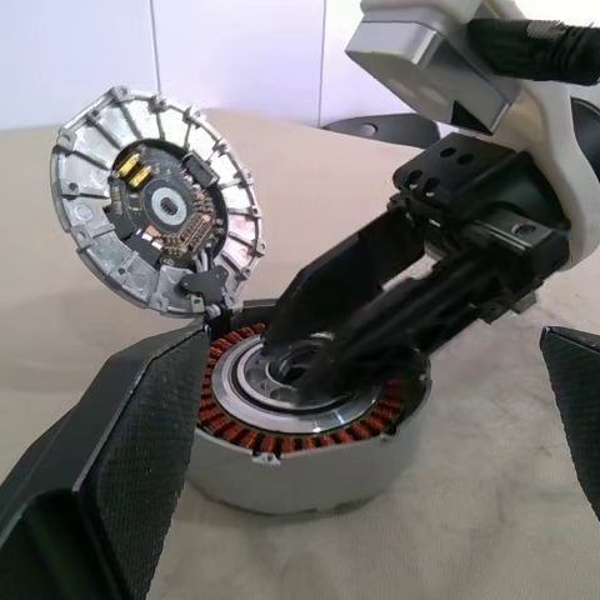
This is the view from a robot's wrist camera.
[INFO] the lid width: 8.4 centimeters
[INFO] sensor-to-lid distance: 17.7 centimeters
